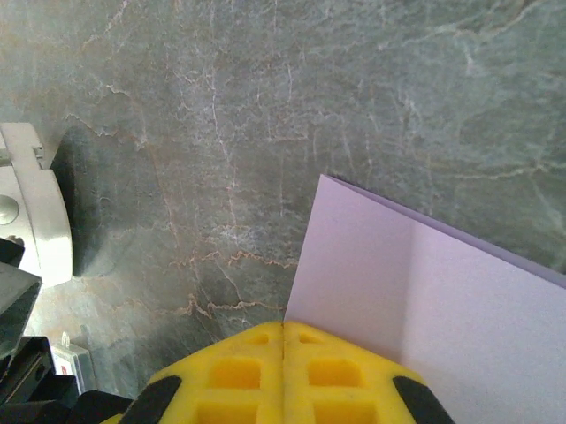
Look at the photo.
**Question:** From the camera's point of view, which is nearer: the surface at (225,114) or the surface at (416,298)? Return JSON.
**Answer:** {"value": "surface at (416,298)"}

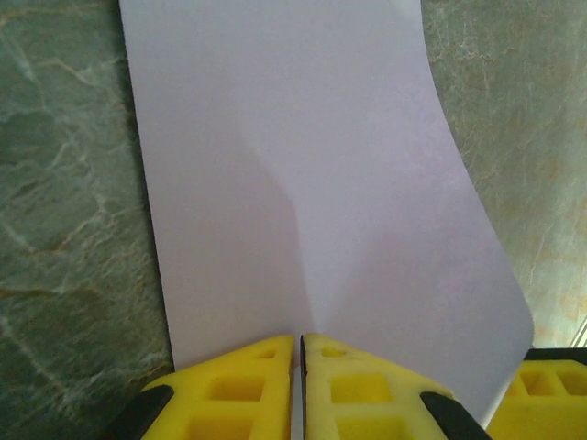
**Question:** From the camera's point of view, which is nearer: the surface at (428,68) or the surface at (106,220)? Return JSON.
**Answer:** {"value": "surface at (106,220)"}

